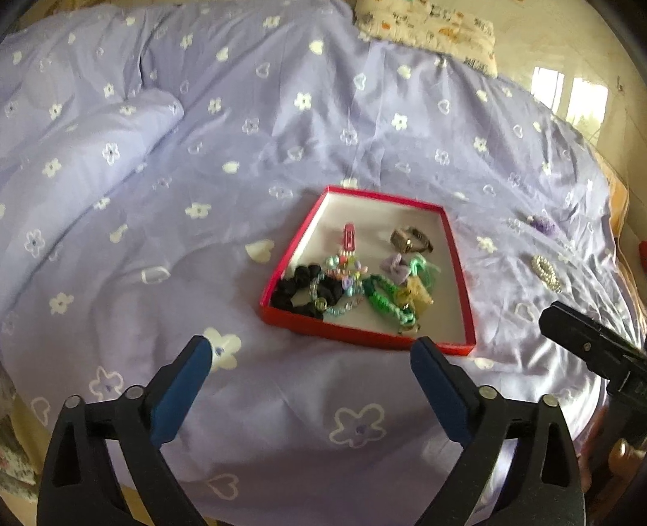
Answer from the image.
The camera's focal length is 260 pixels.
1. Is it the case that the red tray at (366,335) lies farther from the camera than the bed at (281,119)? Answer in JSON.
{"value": false}
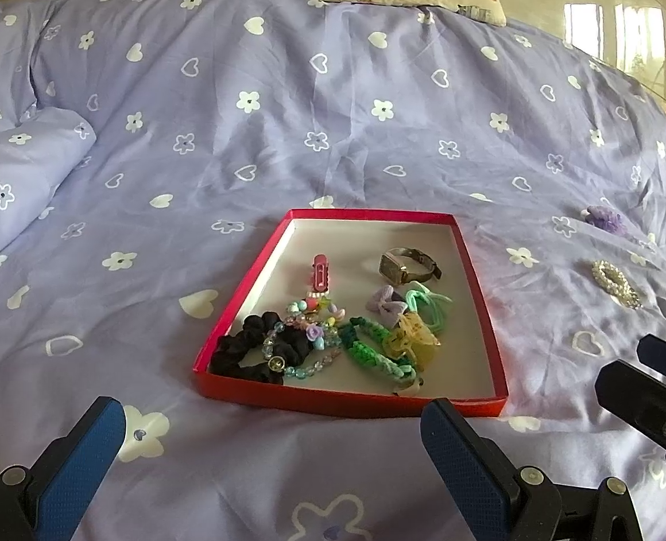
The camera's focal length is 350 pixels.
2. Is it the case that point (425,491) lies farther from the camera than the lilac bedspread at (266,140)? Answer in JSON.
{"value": false}
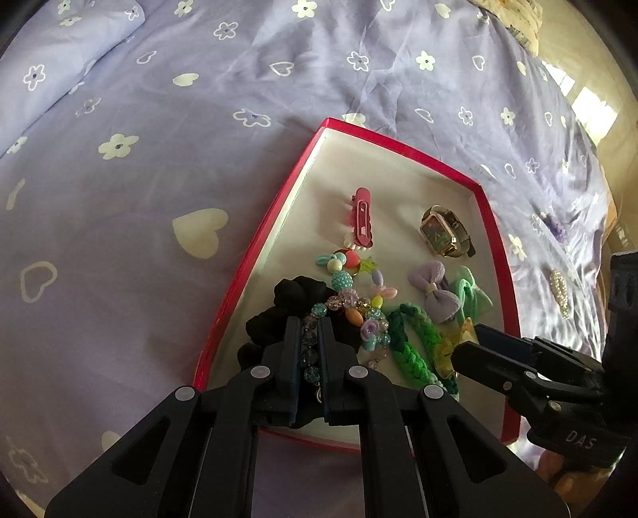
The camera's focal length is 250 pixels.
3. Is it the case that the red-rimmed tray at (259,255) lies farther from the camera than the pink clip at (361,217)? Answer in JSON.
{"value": false}
